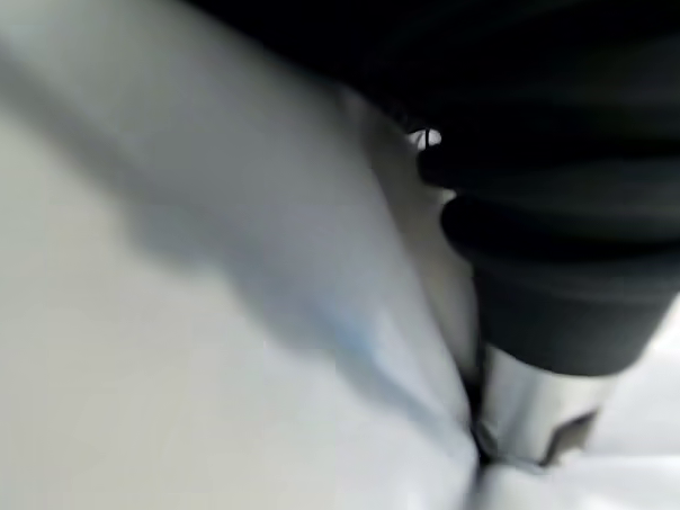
> what depth is the duvet at column 145, row 360 at
a. 111 millimeters
b. 72 millimeters
c. 30 millimeters
d. 46 millimeters
b.
> what depth is point column 277, row 71 at
a. 200 millimeters
b. 358 millimeters
c. 112 millimeters
d. 62 millimeters
c.
> what depth is point column 15, row 45 at
a. 128 millimeters
b. 80 millimeters
c. 207 millimeters
d. 333 millimeters
b.
> what depth is point column 184, row 160 at
a. 257 millimeters
b. 152 millimeters
c. 53 millimeters
d. 90 millimeters
d.
> what depth is point column 216, row 258 at
a. 584 millimeters
b. 159 millimeters
c. 83 millimeters
d. 305 millimeters
c.
> what depth is point column 589, row 218 at
a. 154 millimeters
b. 89 millimeters
c. 51 millimeters
d. 30 millimeters
b.
